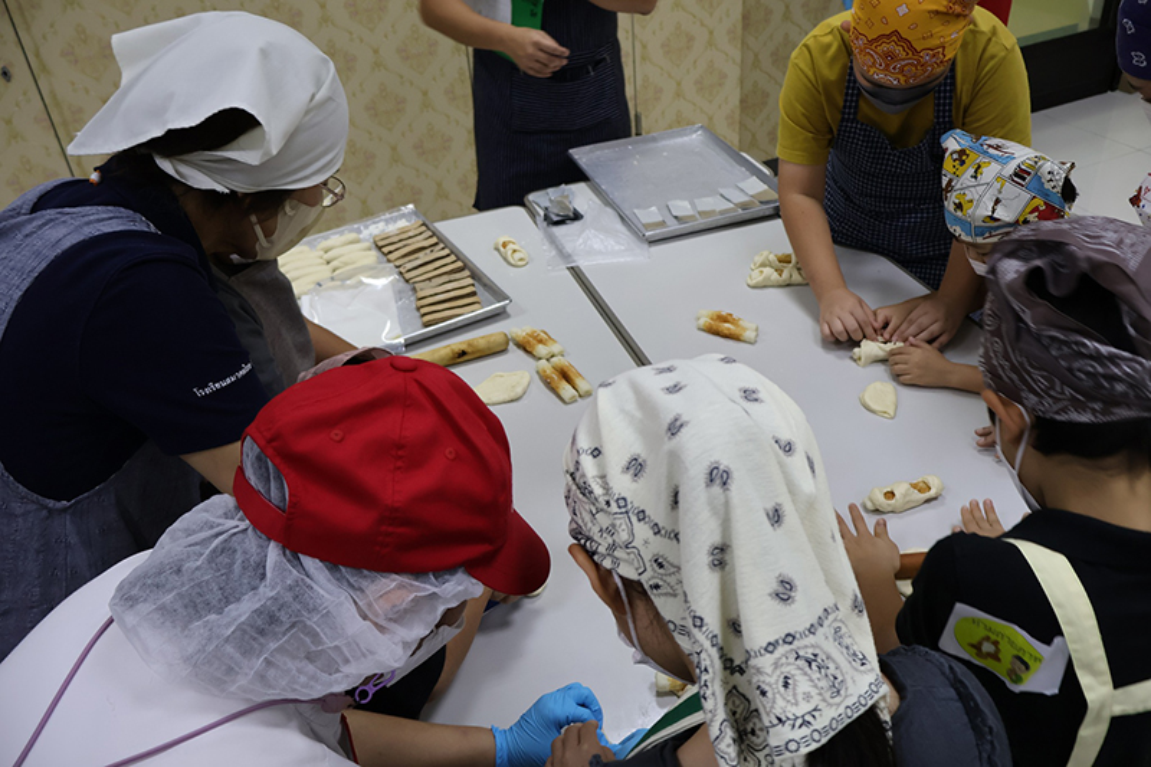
Side to side, the width of the red baseball cap is about 16.9 cm.
The actual length of the bread dough piece at pixel (904, 495) is close to 8.9 cm.
At its longest, the white hair net at pixel (271, 610) measures roughly 28.5 cm.
Between the metal baking tray at pixel (406, 291) and the white head covering at pixel (728, 548), the distance is 102.9 cm.
